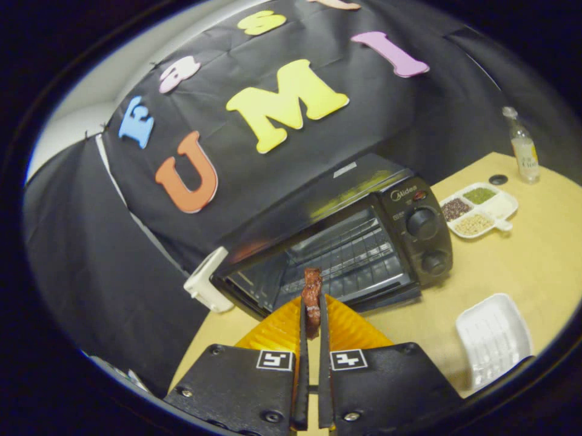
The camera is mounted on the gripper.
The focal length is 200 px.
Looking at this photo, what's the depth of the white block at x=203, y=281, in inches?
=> Roughly 19.8in from the viewpoint.
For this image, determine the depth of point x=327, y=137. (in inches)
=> 21.8in.
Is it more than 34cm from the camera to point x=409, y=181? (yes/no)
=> no
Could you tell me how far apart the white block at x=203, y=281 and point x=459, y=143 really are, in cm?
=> I'd say 98.7cm.
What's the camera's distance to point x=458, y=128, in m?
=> Depth: 0.406m.
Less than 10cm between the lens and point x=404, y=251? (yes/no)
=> no
